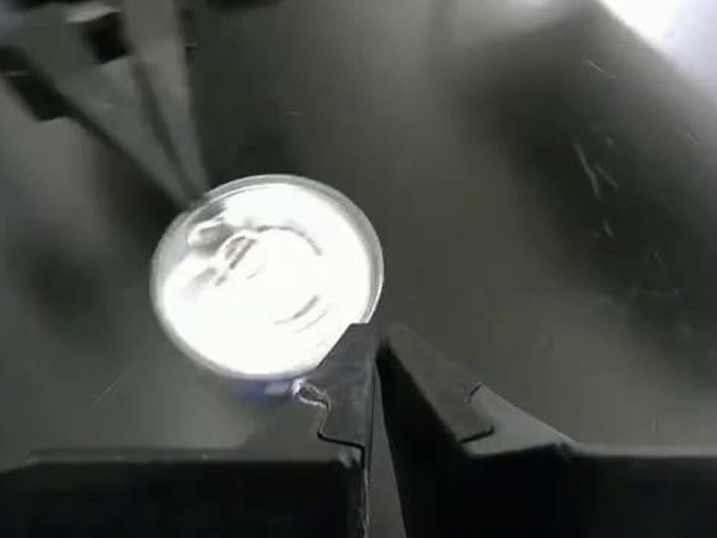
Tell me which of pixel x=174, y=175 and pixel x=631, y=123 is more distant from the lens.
Pixel x=631, y=123
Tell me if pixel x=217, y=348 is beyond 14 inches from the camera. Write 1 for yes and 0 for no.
0
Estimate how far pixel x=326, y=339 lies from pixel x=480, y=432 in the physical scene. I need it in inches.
4.0 inches
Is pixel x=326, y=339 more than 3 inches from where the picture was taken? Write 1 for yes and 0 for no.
1
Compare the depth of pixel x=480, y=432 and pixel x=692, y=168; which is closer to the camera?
Pixel x=480, y=432
